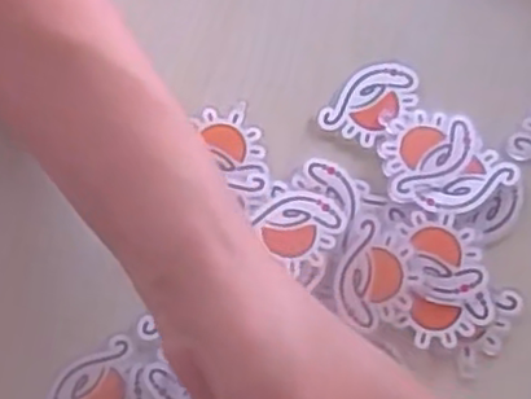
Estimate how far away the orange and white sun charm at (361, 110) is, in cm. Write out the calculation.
Edges: (337, 134), (408, 66)
True size: about 3.6 cm
Apparent size = sqrt((408 - 337)^2 + (134 - 66)^2) = 98 px
Focal length: about 860 px
Distance = focal length * true size / apparent size = 860 * 3.6 / 98 = 31.6 cm
